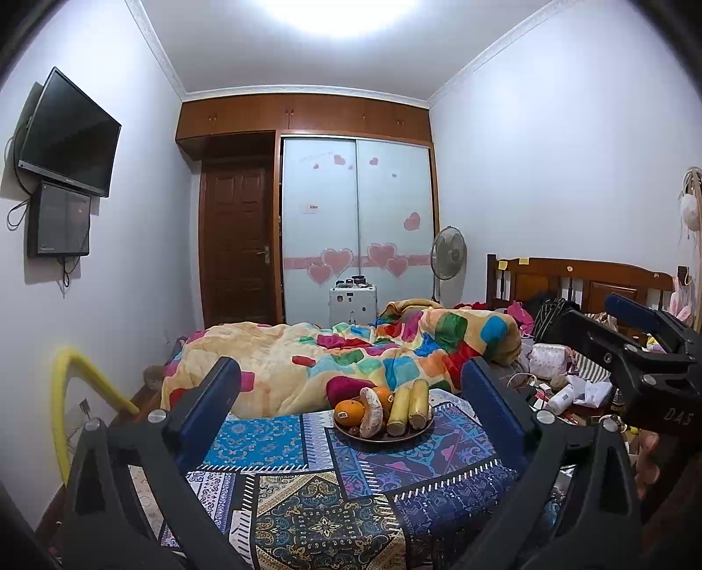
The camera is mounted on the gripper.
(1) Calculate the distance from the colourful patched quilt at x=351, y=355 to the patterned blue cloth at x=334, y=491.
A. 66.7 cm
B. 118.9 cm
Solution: A
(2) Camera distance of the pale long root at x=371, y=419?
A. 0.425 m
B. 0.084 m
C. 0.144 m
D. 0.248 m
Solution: A
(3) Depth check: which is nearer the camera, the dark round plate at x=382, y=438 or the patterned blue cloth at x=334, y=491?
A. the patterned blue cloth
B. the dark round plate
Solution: A
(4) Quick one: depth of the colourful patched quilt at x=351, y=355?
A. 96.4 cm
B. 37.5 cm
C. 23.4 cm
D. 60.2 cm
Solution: A
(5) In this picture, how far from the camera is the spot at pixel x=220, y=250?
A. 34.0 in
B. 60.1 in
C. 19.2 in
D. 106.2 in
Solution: D
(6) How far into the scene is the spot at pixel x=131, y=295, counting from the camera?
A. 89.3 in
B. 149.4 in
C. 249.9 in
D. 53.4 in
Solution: D
